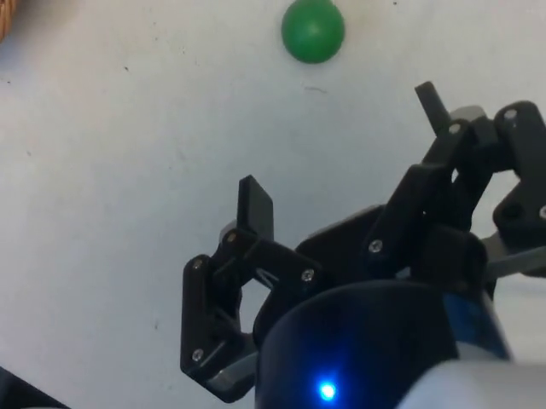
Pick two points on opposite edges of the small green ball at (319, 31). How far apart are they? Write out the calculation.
True size ≈ 4.2 cm
Opposite edges: (281, 31), (345, 31)
Apparent size = 345 − 281 = 64 px
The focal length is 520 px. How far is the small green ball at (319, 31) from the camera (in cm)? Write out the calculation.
Depth = focal length × true size / apparent size = 520 × 4.2 / 64 = 34.1 cm
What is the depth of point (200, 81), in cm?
40.9
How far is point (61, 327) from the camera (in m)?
0.611
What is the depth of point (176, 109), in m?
0.425
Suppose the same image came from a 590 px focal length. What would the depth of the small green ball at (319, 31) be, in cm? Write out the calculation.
Depth = focal length × true size / apparent size = 590 × 4.2 / 64 = 38.7 cm
